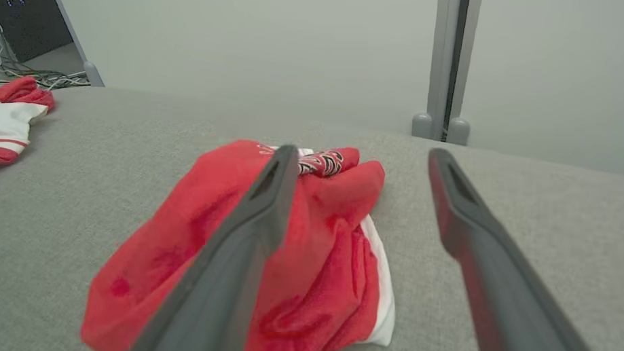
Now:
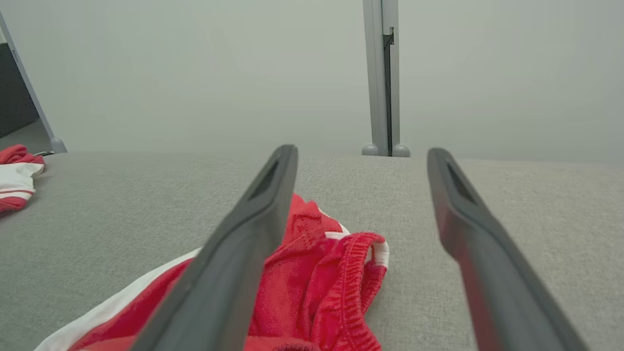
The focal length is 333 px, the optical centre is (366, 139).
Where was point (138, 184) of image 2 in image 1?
[145, 147]
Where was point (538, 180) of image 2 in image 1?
out of view
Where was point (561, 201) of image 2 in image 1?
out of view
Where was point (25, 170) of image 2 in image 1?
[23, 113]
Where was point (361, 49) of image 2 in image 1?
out of view
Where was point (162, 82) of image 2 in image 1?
[194, 13]
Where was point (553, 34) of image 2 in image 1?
out of view
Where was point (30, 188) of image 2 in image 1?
[23, 138]
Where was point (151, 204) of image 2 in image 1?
[154, 181]
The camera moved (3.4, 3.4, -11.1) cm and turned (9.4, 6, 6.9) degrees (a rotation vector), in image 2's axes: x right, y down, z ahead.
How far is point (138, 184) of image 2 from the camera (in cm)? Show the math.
Same point in image 1: (145, 147)
Lens distortion: small
Without the rotation = (145, 147) rotated by (-9.4, -6, -6.9) degrees = (91, 237)
Parallax in y = 237 − 184 = 53 px
Pixels from centre = 237 − 139 = 98 px
Depth = (focal length × move down − pixels from centre × move ahead) / parallax = (333 × 3.4 − 98 × (-11.1)) / 53 = (1132.2 − (-1087.8)) / 53 = 2220 / 53 = 41.9 cm
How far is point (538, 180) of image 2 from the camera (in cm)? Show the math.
Same point in image 1: out of view, so can't triangulate
Depth ≈ 37.8 cm
